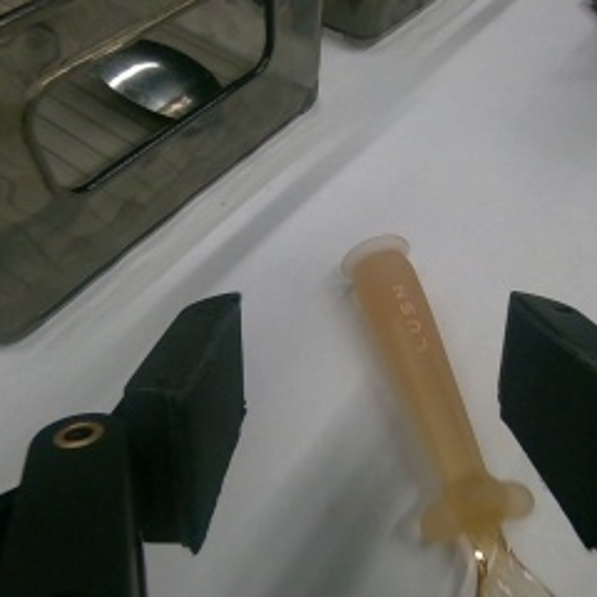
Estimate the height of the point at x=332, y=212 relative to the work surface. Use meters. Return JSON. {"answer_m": 0.000}
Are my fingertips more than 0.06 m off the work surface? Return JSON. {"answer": false}
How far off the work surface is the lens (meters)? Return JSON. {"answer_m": 0.137}
